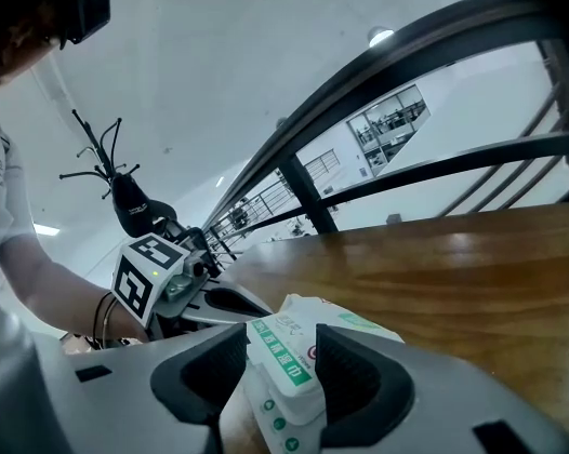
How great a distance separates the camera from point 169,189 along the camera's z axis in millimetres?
3620

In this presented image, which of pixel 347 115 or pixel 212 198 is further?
pixel 212 198

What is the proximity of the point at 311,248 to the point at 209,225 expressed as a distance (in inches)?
53.80

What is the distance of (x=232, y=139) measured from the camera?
164.26 inches

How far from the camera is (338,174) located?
663.4 centimetres

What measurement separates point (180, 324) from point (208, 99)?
438.0cm

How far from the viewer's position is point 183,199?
4.092 meters

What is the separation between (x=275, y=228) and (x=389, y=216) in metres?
3.428

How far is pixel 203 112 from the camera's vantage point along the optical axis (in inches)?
124.49

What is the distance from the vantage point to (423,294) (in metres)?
0.131

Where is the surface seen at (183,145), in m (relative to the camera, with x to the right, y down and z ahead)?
(-2.346, -1.972, 3.310)

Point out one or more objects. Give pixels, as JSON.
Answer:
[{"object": "white wet wipes pack", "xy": [281, 368]}, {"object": "wooden table", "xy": [473, 284]}]

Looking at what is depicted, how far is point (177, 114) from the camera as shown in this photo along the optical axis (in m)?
2.749

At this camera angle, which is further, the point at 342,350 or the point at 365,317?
the point at 365,317

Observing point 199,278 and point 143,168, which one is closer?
point 199,278

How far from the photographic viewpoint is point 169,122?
2754 millimetres

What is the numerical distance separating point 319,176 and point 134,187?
656.4 cm

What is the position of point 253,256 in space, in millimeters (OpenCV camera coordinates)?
(-116, 111, 598)
